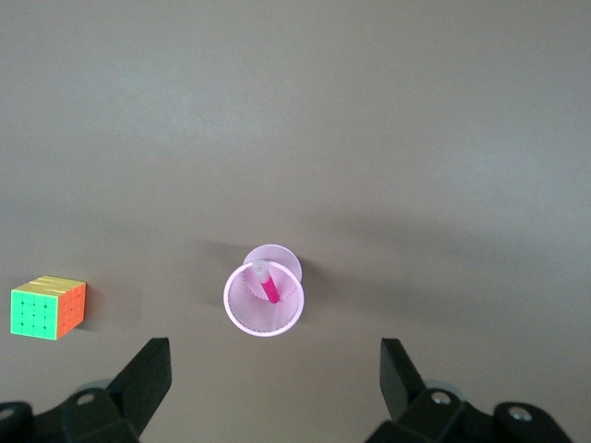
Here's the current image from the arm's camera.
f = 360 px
<question>Depth to the pink cup at 264,303, please.</question>
<answer>48.8 cm</answer>
<question>what's the side-to-side gap from the fingers to the pink cup at 264,303</question>
<answer>left by 3.6 cm</answer>
